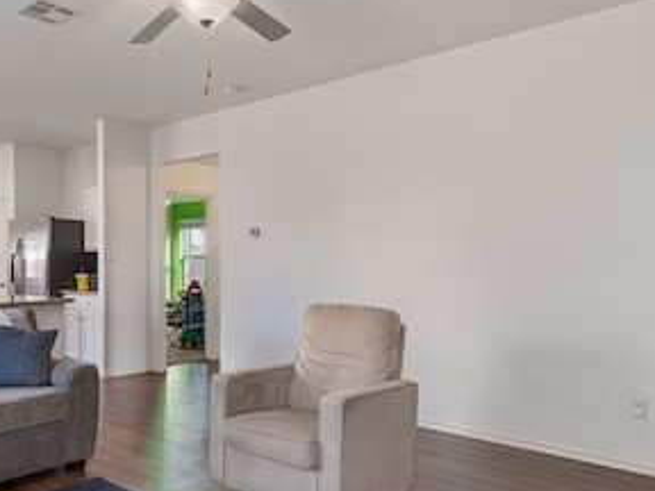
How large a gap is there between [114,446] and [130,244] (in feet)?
9.04

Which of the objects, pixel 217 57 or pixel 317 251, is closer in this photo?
pixel 217 57

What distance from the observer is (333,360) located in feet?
10.5

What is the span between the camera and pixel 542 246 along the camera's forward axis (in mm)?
4138

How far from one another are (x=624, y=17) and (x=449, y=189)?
134cm

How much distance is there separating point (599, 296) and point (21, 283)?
567 centimetres

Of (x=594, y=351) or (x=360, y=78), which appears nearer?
(x=594, y=351)

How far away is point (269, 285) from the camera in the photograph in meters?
5.33

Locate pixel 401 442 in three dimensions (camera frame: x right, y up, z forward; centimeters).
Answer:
(32, -96, 294)

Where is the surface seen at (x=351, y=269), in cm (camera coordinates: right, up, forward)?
(13, -20, 486)

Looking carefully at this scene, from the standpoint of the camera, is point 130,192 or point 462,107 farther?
point 130,192

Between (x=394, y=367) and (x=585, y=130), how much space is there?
77.9 inches

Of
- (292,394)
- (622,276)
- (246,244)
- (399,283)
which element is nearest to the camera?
(292,394)

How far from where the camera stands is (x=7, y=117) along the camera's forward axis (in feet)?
17.7

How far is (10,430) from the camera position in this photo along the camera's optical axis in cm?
270

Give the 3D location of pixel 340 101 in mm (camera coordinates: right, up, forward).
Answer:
(32, 1170, 4951)

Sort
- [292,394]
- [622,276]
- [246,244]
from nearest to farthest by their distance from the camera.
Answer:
1. [292,394]
2. [622,276]
3. [246,244]

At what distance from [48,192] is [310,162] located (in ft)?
12.8

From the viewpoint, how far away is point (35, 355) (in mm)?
3042

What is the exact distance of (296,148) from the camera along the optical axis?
5176mm

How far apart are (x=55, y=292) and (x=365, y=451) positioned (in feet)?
15.2

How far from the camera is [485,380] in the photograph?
428cm

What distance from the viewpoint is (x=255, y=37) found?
3855mm
